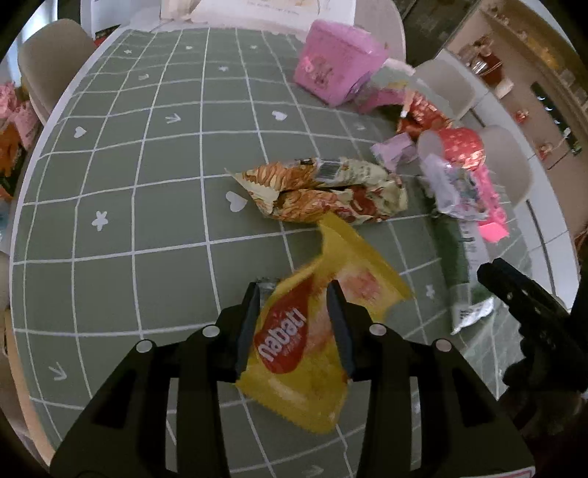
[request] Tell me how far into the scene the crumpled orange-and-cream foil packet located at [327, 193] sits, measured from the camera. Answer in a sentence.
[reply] I'd say 14.1 cm.
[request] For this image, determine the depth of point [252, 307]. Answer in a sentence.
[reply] Point [252, 307] sits about 9.7 cm away.
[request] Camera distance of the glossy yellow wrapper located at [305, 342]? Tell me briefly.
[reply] Close to 11.0 cm.
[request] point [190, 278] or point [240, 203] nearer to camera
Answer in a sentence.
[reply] Point [190, 278] is closest.
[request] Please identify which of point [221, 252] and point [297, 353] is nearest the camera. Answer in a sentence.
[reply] That's point [297, 353].
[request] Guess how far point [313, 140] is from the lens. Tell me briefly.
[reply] Roughly 19.5 cm from the viewpoint.
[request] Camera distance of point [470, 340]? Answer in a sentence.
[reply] It's about 16.7 cm away.
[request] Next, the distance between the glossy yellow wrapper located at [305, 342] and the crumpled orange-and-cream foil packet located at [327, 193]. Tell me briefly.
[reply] Roughly 9.0 cm.
